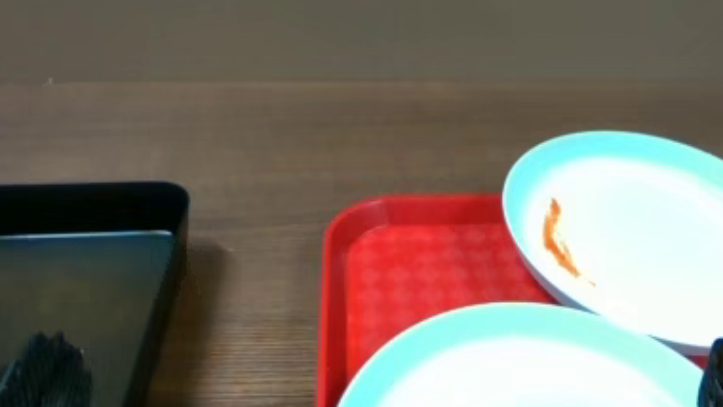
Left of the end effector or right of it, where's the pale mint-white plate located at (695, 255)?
To bring the tool in line with the pale mint-white plate located at (695, 255), nudge it right.
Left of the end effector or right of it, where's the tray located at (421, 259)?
To bring the tool in line with the tray located at (421, 259), nudge it right.
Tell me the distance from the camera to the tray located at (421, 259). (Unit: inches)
The distance between the lens and the tray located at (421, 259) is 14.9 inches.
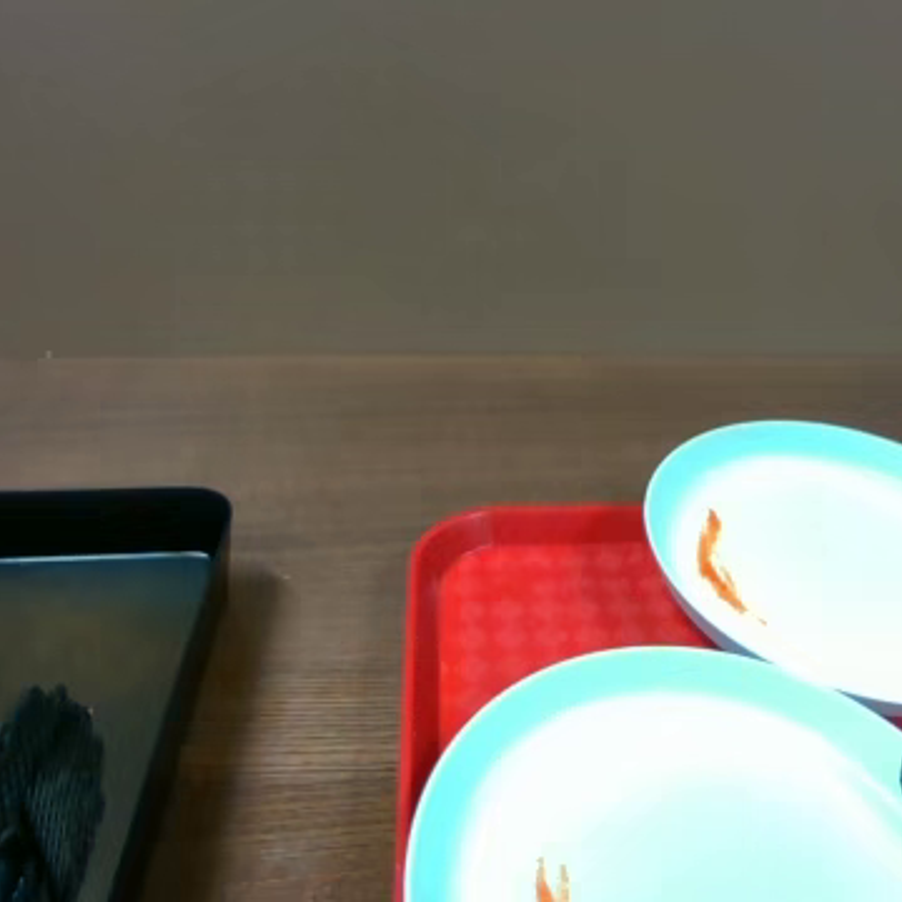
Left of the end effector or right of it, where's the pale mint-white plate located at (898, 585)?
To bring the tool in line with the pale mint-white plate located at (898, 585), nudge it right.
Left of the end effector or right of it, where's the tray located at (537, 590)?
To bring the tool in line with the tray located at (537, 590), nudge it right.
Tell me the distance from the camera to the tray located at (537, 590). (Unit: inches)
The distance between the lens and the tray located at (537, 590) is 14.9 inches.
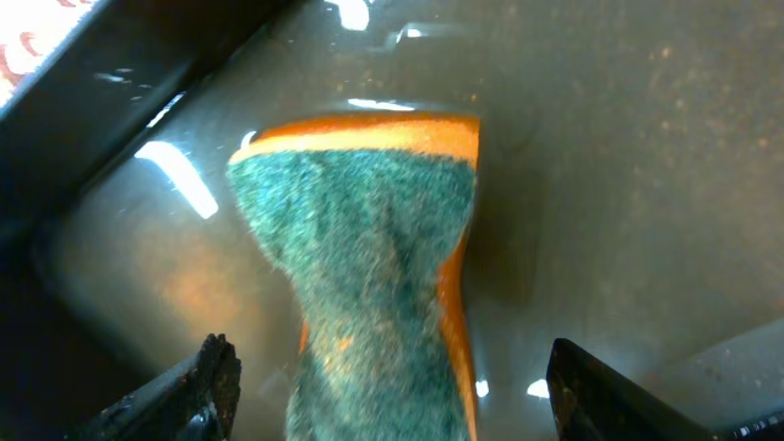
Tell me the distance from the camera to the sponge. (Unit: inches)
The distance between the lens and the sponge is 3.2 inches.
